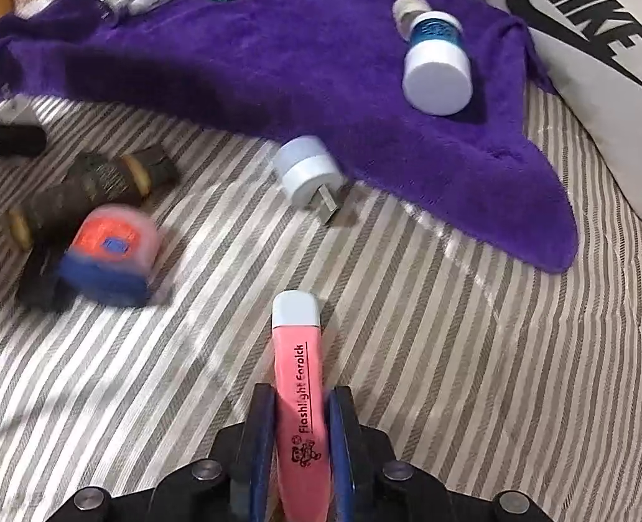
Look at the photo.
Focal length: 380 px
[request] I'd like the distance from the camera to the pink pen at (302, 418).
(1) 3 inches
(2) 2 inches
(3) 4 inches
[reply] (3)
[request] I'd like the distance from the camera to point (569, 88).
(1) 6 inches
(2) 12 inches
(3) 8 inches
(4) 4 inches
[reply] (3)
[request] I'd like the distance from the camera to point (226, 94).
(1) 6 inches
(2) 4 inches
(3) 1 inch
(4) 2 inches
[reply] (1)
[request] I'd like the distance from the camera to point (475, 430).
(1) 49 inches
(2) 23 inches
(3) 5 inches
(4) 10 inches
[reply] (3)
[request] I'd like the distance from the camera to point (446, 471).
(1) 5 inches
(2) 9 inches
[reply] (1)
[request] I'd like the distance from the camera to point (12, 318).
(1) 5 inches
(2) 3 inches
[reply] (1)
